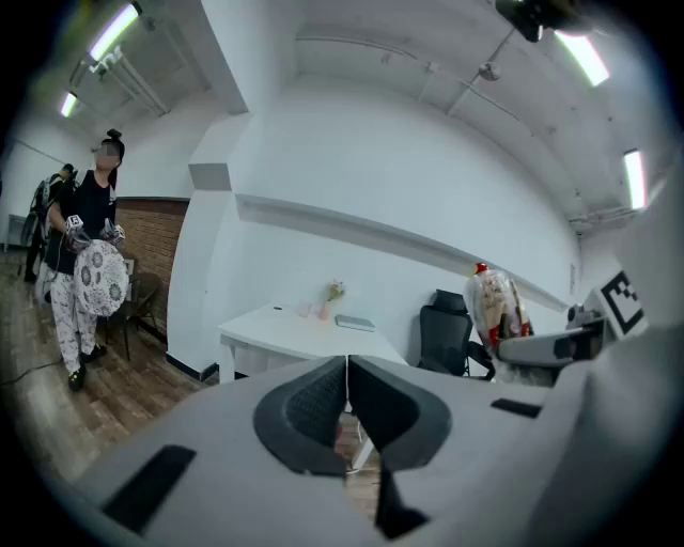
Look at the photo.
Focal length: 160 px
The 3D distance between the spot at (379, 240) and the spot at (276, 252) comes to 31.2 inches.
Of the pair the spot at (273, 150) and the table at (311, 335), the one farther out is the spot at (273, 150).
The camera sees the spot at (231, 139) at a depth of 32.4 inches.
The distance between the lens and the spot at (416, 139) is 42.8 inches.
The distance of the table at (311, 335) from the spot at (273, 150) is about 53.4 inches.
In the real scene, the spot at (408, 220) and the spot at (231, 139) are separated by 56.1 inches, point to point.
